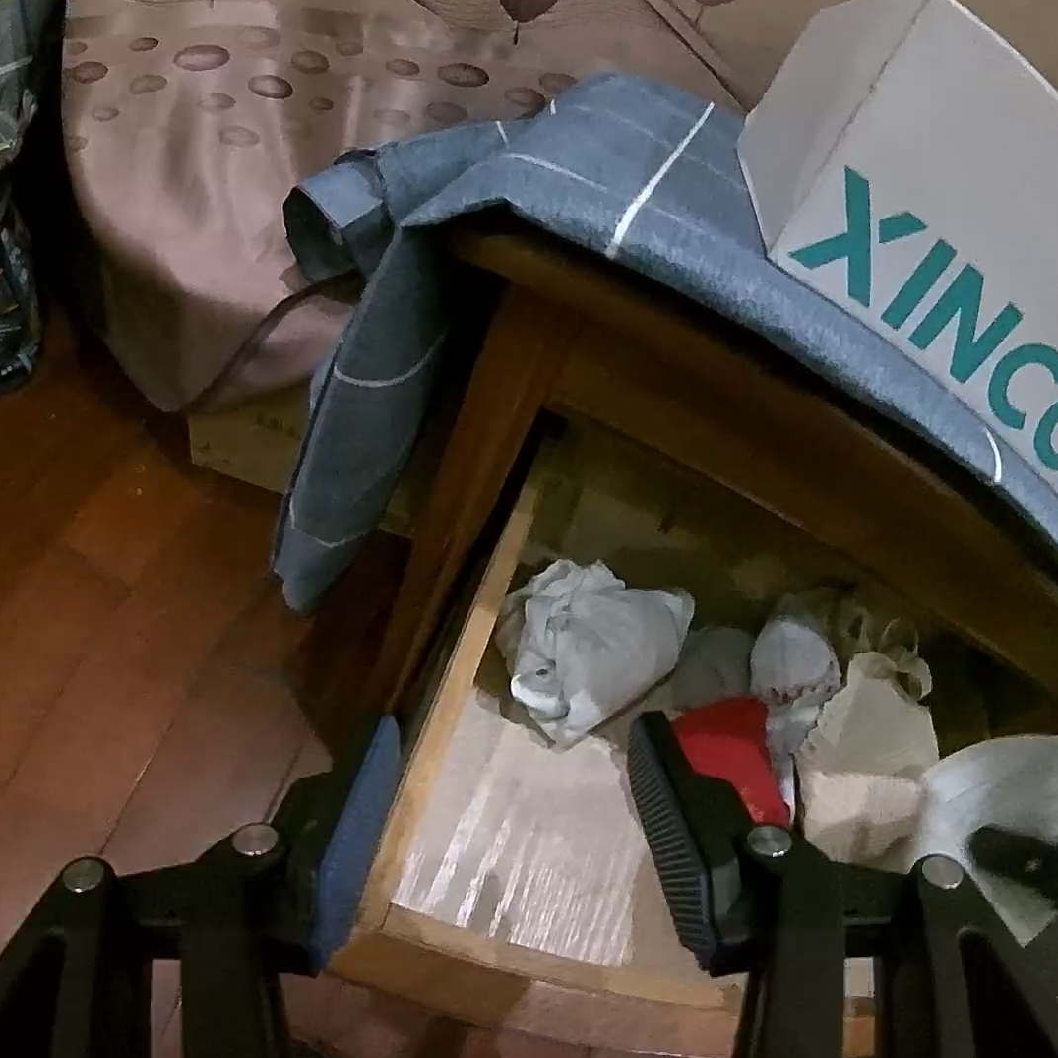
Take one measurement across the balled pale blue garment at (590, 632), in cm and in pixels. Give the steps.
Physical size ≈ 8.1 cm
Edges: (543, 570), (640, 697)
Size in the image = √((640 - 543)² + (697 - 570)²) = 160 px
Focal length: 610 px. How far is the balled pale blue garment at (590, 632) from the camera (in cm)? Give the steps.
Distance from the camera = focal length · physical size / size in the image = 610 · 8.1 / 160 = 30.9 cm
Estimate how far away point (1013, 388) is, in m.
0.154
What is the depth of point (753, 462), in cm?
21.3
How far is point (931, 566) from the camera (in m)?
0.216
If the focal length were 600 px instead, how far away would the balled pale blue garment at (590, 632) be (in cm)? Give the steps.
Distance from the camera = focal length · physical size / size in the image = 600 · 8.1 / 160 = 30.4 cm
